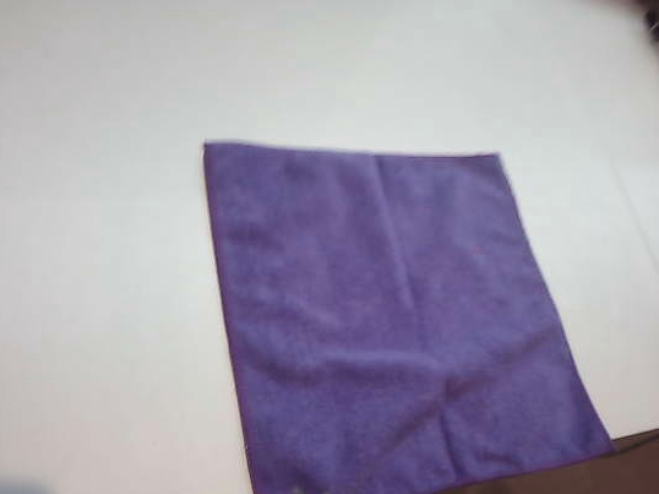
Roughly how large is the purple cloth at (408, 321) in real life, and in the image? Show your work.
Actual span ≈ 28.1 cm
Edge pixels: (381, 155), (436, 490)
Span in the image = √((436 − 381)² + (490 − 155)²) = 339 px
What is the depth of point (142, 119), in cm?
40.8
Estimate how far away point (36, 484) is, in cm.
29.0
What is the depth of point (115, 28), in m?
0.432
